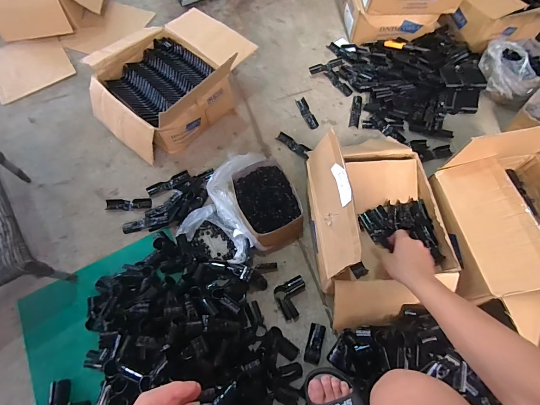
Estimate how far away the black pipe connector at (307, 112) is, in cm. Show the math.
Edge pixels: (298, 99), (315, 129)
Real span ≈ 11.3 cm
Span in the image = √((315 − 298)² + (129 − 99)²) = 34 px
Focal length ≈ 310 px
Depth = focal length × real span ÷ span in the image = 310 × 11.3 ÷ 34 = 103.0 cm
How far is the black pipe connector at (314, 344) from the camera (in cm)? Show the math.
Edge pixels: (319, 324), (310, 363)
Real span ≈ 9.5 cm
Span in the image = √((319 − 310)² + (363 − 324)²) = 40 px
Depth = focal length × real span ÷ span in the image = 310 × 9.5 ÷ 40 = 73.6 cm
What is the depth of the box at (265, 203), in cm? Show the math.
Edge pixels: (248, 166), (289, 244)
Real span ≈ 23.7 cm
Span in the image = √((289 − 248)² + (244 − 166)²) = 88 px
Depth = focal length × real span ÷ span in the image = 310 × 23.7 ÷ 88 = 83.5 cm
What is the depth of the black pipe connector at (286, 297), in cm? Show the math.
Edge pixels: (295, 276), (294, 320)
Real span ≈ 10.7 cm
Span in the image = √((295 − 294)² + (320 − 276)²) = 44 px
Depth = focal length × real span ÷ span in the image = 310 × 10.7 ÷ 44 = 75.4 cm
